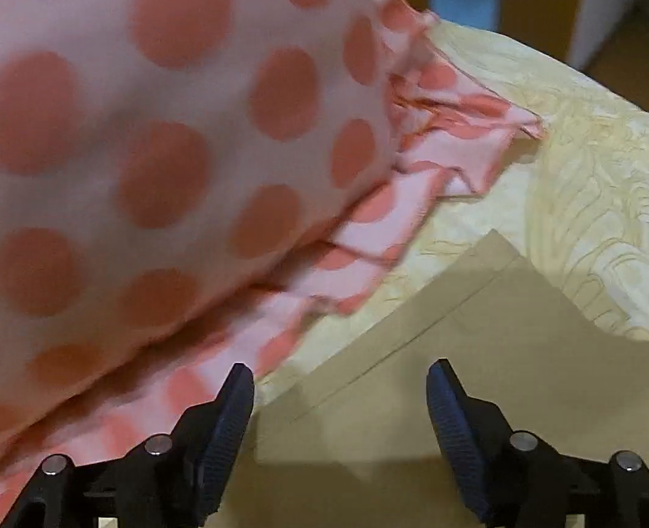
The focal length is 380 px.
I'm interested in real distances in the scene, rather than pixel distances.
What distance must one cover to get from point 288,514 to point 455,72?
0.797ft

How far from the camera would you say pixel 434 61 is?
0.202m

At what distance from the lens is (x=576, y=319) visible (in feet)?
0.411

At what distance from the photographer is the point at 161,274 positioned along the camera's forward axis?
0.356ft

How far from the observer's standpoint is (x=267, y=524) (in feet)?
0.350

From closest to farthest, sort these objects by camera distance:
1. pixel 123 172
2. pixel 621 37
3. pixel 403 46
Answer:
pixel 123 172 → pixel 403 46 → pixel 621 37

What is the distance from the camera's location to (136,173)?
0.086 meters

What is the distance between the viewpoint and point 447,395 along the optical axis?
0.095 metres

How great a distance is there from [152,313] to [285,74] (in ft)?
0.283

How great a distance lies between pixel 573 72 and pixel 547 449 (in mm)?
276

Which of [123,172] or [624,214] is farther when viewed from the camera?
[624,214]

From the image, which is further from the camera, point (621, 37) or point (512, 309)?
point (621, 37)

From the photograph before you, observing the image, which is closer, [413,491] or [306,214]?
[413,491]

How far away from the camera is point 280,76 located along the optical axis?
10.2 centimetres

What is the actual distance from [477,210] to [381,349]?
78 mm

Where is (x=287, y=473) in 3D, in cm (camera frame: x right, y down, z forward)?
(-1.4, 7.3, 11.6)

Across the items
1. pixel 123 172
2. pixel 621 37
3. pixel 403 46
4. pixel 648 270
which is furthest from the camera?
pixel 621 37

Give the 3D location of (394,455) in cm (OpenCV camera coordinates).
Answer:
(2.3, 6.5, 11.4)

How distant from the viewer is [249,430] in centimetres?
12.7

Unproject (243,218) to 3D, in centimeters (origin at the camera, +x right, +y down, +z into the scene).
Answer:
(-2.6, -1.5, 11.8)

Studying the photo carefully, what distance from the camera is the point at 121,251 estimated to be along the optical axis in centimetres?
9.5

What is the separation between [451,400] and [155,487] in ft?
0.249

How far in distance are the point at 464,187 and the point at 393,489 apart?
131 millimetres
